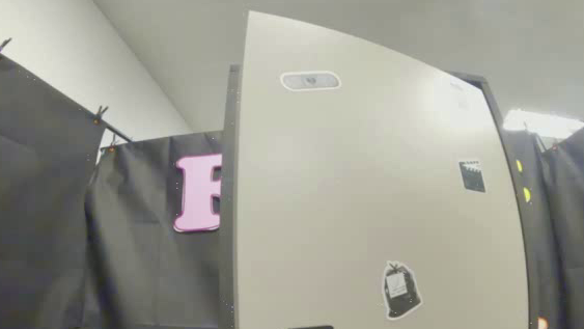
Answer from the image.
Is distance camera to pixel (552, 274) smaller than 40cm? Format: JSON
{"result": false}
